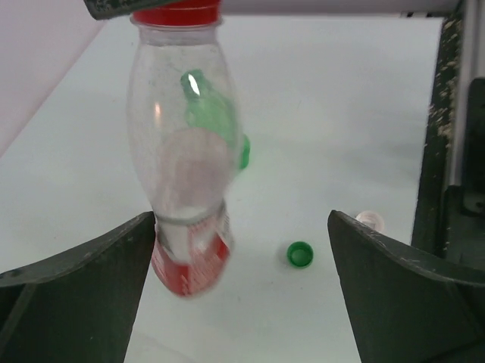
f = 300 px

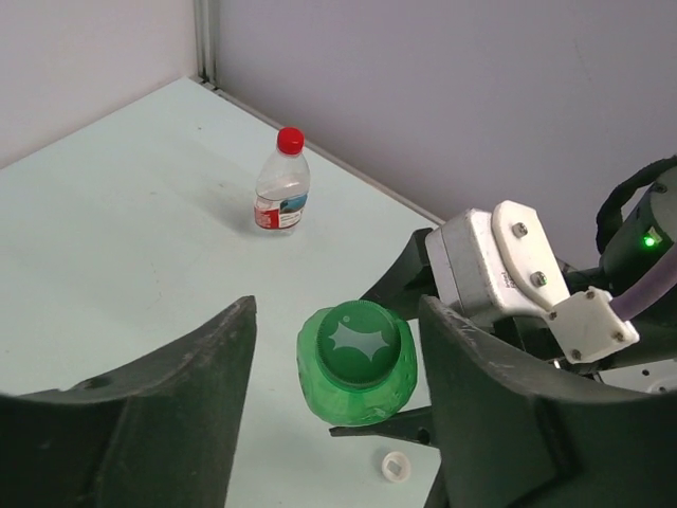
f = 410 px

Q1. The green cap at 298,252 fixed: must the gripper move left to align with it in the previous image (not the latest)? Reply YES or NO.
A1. NO.

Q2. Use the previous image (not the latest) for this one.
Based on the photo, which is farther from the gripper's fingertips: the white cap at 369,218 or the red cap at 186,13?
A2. The white cap.

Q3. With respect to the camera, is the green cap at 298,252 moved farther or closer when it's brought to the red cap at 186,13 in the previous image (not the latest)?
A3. Closer.

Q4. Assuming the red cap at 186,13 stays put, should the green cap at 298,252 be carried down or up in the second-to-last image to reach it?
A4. Up.

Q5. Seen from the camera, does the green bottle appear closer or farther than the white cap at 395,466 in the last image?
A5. Closer.

